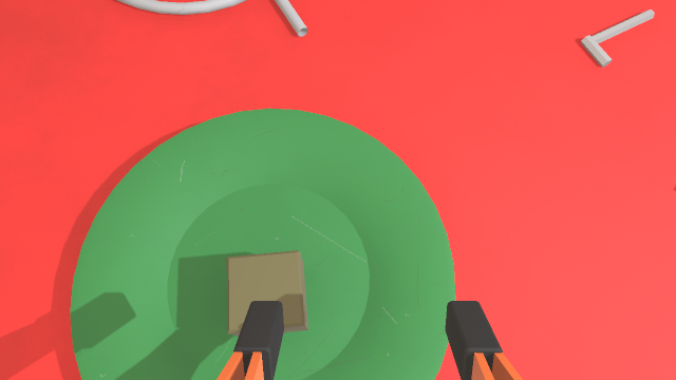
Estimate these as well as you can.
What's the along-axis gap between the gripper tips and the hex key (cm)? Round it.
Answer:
15 cm from the fingertips.
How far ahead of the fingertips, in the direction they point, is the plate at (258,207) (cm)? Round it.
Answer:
8 cm more.
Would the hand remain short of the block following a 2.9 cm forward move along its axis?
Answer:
yes
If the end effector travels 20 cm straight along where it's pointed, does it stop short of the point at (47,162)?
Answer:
no
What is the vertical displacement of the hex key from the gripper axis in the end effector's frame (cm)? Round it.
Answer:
I'd say 7 cm up.
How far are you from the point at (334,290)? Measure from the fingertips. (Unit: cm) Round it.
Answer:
Close to 7 cm.
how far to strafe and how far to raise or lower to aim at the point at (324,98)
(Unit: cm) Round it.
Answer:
Needs 2 cm left and 4 cm up to point at the point at (324,98).
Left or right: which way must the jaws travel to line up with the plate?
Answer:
My answer: left.
